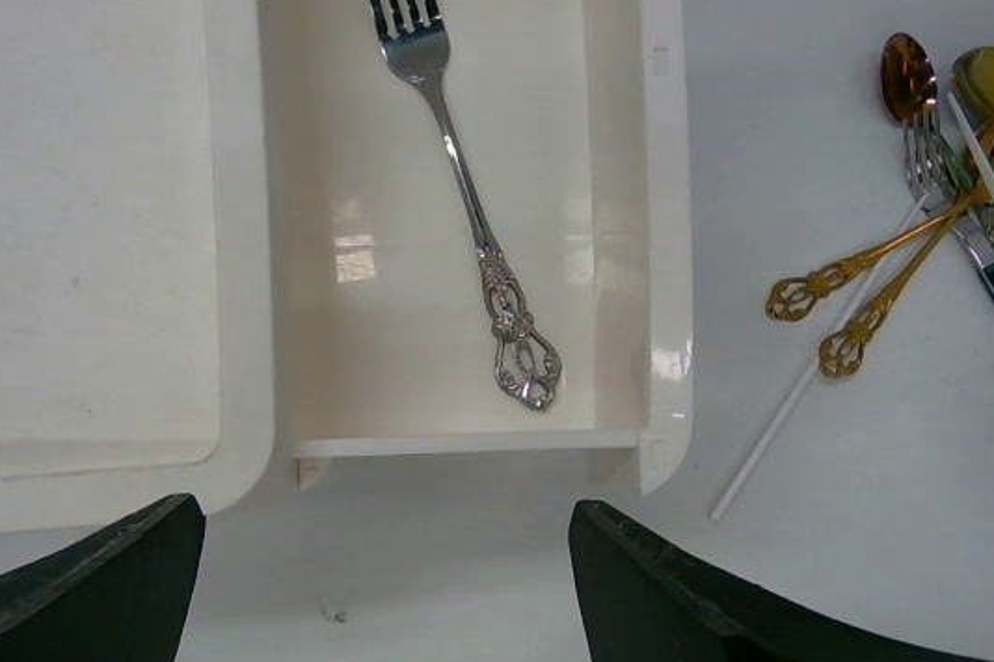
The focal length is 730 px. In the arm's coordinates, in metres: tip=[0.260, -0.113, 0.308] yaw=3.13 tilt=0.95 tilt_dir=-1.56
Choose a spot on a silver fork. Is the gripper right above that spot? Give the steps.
Silver fork: at (466, 196)
Spot straight below the gripper: (421, 489)
Error right in the image ≈ 0.022 m
Error up in the image ≈ 0.116 m
Image right, in the arm's axes = (cos(yaw), sin(yaw)) = (cos(3.13), sin(3.13)) = (-1.000, 0.012)
Image up, in the arm's axes = (-sin(yaw), cos(yaw)) = (-0.012, -1.000)
Move = error right × image right + error up × image up = 0.022 × (-1.000, 0.012) + 0.116 × (-0.012, -1.000) = (-0.023, -0.116) m
Target = tip + move = (0.260, -0.113) + (-0.023, -0.116) = (0.237, -0.229) m
Length of the move = √((-0.023)² + (-0.116)²) = 0.118 m
Lined up (within 0.02 m)? 0.118 ≥ 0.02, so no
